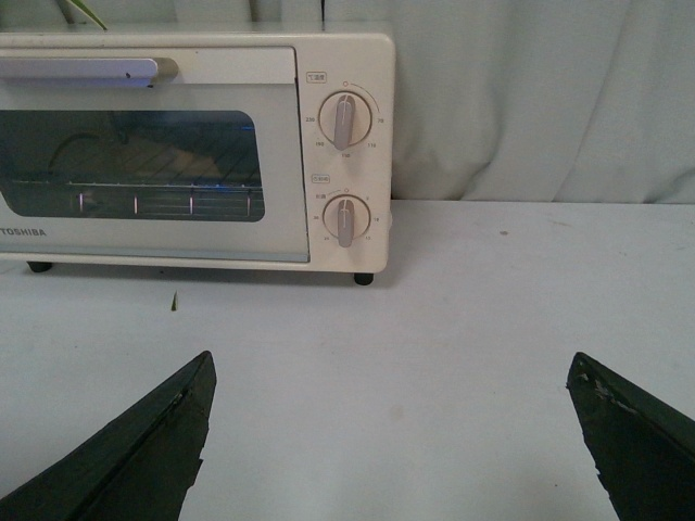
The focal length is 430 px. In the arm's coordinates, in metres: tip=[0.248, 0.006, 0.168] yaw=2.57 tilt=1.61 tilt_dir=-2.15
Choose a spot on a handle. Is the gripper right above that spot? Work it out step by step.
Handle: pixel (41, 71)
Spot straight below the gripper: below the picture
Gap right in the picture ~ -0.207 m
Gap up in the picture ~ 0.229 m
Picture right, in the arm's axes = (cos(yaw), sin(yaw)) = (cos(2.57), sin(2.57)) = (-0.841, 0.541)
Picture up, in the arm's axes = (-sin(yaw), cos(yaw)) = (-0.541, -0.841)
Move = gap right * picture right + gap up * picture up = -0.207 * (-0.841, 0.541) + 0.229 * (-0.541, -0.841) = (0.050, -0.305) m
New position = tip + move = (0.248, 0.006) + (0.050, -0.305) = (0.298, -0.299) m
Length of the move = sqrt(0.050**2 + (-0.305)**2) = 0.309 m
Lined up (within 0.02 m)? 0.309 >= 0.02, so no
